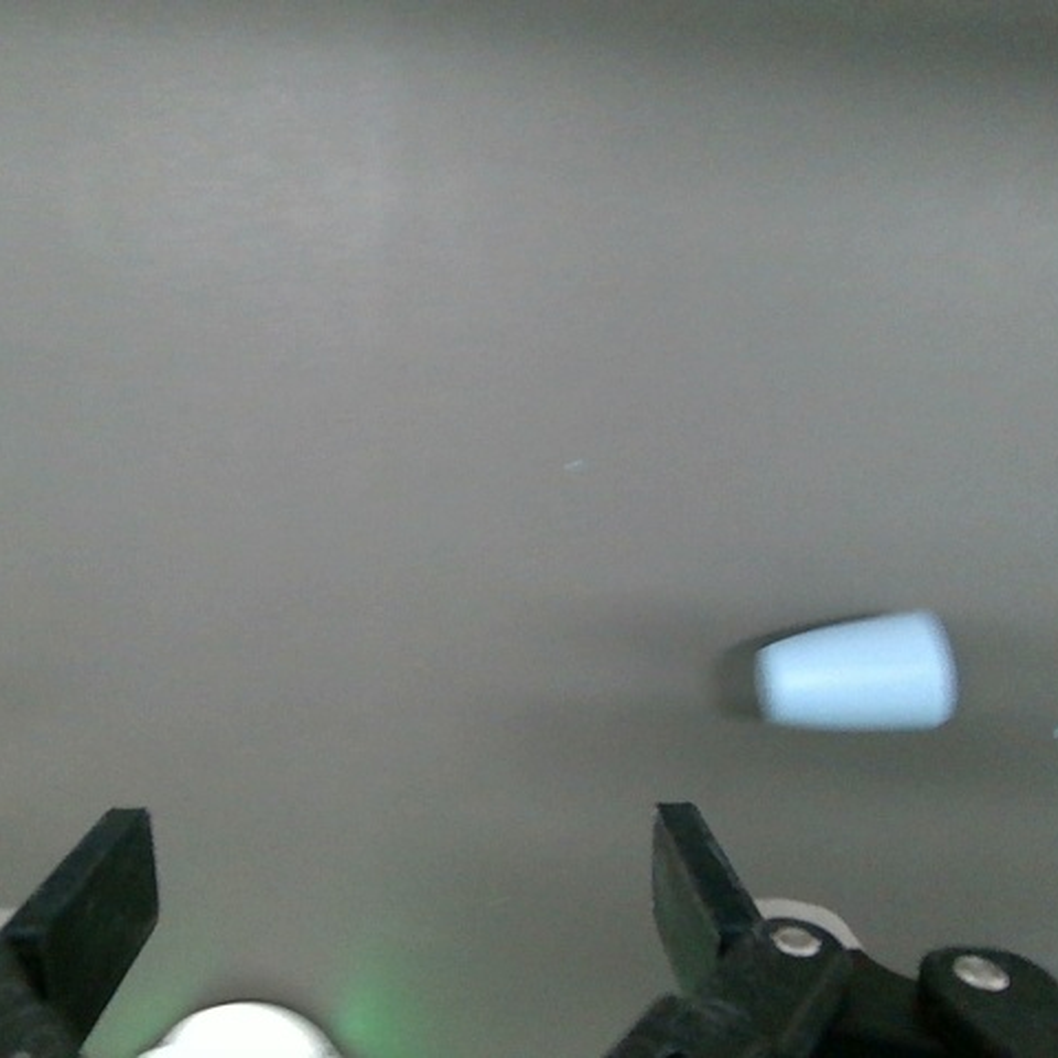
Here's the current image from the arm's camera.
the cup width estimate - 72 millimetres.
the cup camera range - 562 millimetres.
